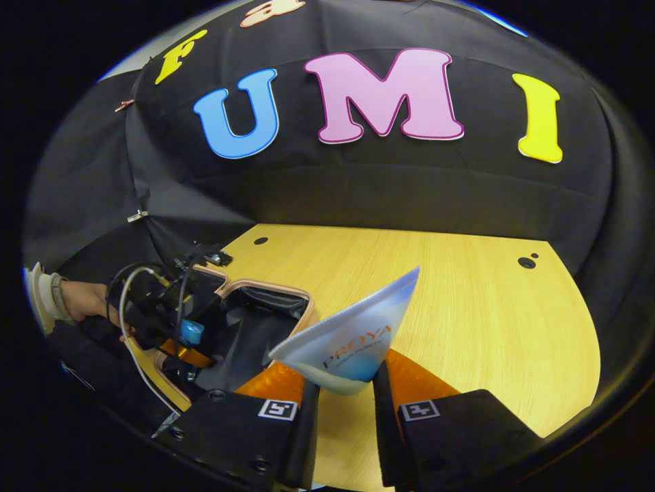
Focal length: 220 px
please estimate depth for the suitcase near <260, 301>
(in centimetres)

47.3

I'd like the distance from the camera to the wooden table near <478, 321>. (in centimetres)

33.2

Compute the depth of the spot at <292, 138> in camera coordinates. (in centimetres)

56.7

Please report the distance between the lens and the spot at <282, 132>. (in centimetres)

55.8

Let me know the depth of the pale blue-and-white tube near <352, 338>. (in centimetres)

8.2

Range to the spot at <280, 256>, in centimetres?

69.7

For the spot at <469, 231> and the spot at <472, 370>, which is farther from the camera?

spot at <469, 231>

